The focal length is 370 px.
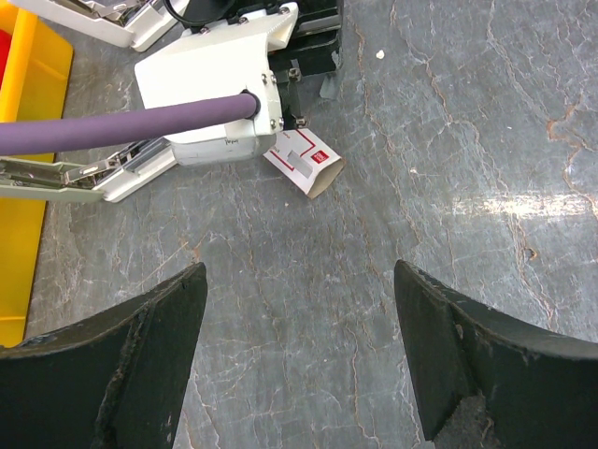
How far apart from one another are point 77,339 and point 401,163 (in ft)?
0.75

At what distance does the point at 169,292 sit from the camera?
0.362ft

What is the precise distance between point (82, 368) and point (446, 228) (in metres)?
0.22

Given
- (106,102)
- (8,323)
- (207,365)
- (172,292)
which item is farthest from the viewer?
(106,102)

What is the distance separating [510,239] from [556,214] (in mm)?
30

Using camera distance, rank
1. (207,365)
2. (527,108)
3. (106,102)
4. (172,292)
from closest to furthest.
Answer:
(172,292)
(527,108)
(207,365)
(106,102)

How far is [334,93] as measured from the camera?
0.949 feet

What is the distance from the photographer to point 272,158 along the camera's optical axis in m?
0.28

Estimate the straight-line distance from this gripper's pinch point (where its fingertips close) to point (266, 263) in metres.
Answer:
0.13

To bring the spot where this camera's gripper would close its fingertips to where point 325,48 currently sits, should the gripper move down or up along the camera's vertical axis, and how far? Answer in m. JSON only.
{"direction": "up", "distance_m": 0.103}

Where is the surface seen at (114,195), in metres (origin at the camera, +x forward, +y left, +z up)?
(0.330, 0.173, 0.027)

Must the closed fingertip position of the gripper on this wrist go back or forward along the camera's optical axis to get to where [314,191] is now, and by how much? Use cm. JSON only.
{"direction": "forward", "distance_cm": 12.0}

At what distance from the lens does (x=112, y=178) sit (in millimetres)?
313

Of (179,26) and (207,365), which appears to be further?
(179,26)

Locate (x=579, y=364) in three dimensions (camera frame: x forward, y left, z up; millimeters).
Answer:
(49, -37, -19)

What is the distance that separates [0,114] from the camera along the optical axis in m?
0.32

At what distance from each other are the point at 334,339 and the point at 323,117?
16.7 centimetres

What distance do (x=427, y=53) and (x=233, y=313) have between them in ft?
0.80

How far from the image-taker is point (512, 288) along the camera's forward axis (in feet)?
0.73

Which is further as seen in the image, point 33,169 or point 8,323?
point 8,323

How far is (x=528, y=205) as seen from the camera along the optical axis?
22.9cm

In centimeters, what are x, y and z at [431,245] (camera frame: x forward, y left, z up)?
(24.3, -8.4, -1.3)

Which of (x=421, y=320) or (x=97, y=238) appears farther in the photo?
(x=97, y=238)

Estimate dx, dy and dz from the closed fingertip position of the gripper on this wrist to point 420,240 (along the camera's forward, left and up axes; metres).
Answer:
(0.097, -0.080, 0.009)

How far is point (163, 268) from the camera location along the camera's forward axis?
311mm

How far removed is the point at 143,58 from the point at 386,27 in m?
0.24

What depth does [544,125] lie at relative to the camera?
234 millimetres
